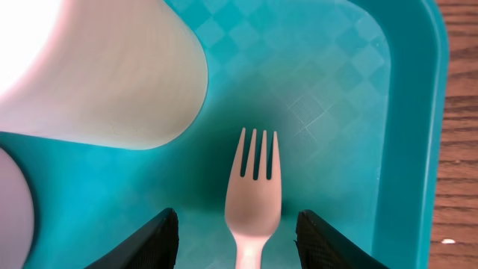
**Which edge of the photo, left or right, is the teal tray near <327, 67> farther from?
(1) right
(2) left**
2

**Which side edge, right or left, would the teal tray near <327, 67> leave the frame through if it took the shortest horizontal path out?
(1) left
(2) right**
2

